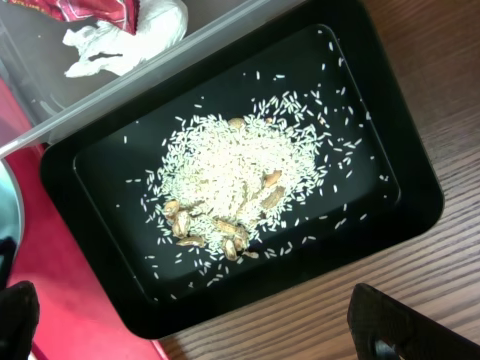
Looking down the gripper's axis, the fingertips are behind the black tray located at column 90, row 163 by 0.201 metres.
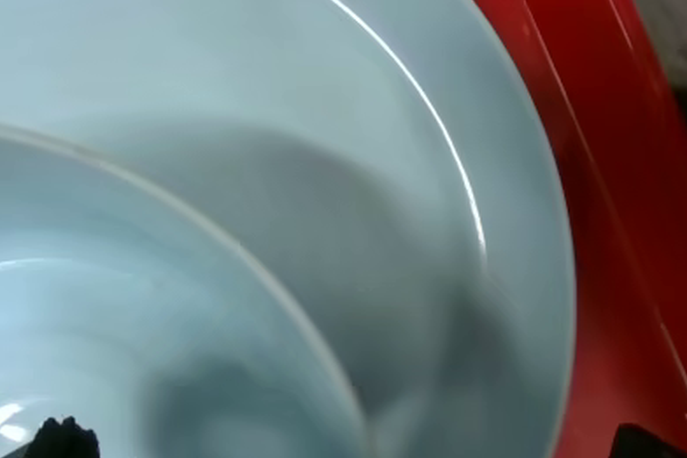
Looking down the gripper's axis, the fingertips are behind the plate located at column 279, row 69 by 0.054 metres.
